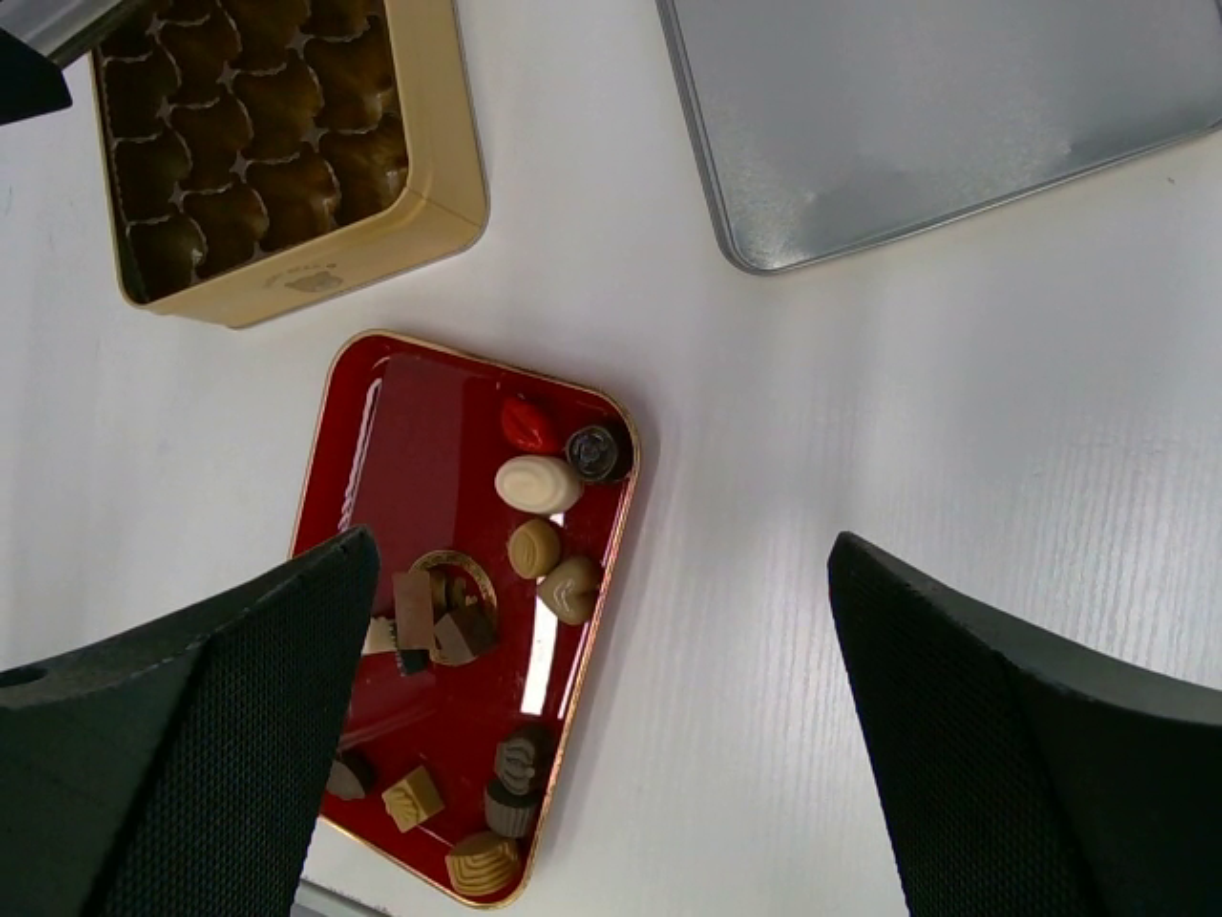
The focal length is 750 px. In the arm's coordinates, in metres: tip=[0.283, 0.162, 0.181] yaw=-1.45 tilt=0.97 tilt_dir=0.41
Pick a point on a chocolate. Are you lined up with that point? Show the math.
Chocolate: pixel (569, 587)
Where the gripper would land if it went straight down: (769, 518)
Error right in the image ≈ -0.083 m
Error up in the image ≈ -0.030 m
Image right, in the arm's axes = (cos(yaw), sin(yaw)) = (cos(-1.45), sin(-1.45)) = (0.121, -0.993)
Image up, in the arm's axes = (-sin(yaw), cos(yaw)) = (0.993, 0.121)
Move = error right × image right + error up × image up = -0.083 × (0.121, -0.993) + (-0.030) × (0.993, 0.121) = (-0.040, 0.079) m
New position = tip + move = (0.283, 0.162) + (-0.040, 0.079) = (0.243, 0.241) m
Distance to move = √((-0.040)² + 0.079²) = 0.089 m
Lined up (within 0.02 m)? 0.089 ≥ 0.02, so no
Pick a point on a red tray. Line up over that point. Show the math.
Red tray: pixel (409, 444)
Where the gripper would land if it went straight down: (769, 518)
Error right in the image ≈ -0.174 m
Error up in the image ≈ 0.033 m
Image right, in the arm's axes = (cos(yaw), sin(yaw)) = (cos(-1.45), sin(-1.45)) = (0.121, -0.993)
Image up, in the arm's axes = (-sin(yaw), cos(yaw)) = (0.993, 0.121)
Move = error right × image right + error up × image up = -0.174 × (0.121, -0.993) + 0.033 × (0.993, 0.121) = (0.012, 0.177) m
New position = tip + move = (0.283, 0.162) + (0.012, 0.177) = (0.295, 0.339) m
Distance to move = √(0.012² + 0.177²) = 0.177 m
Lined up before the move (within 0.02 m)? 0.177 ≥ 0.02, so no
